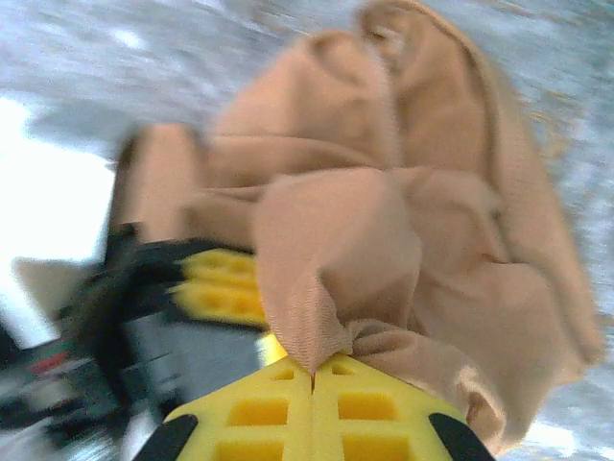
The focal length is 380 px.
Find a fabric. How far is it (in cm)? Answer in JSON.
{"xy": [363, 160], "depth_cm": 18.7}
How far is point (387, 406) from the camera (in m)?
0.070
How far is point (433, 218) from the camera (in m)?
0.169
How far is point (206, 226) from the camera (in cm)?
19.6
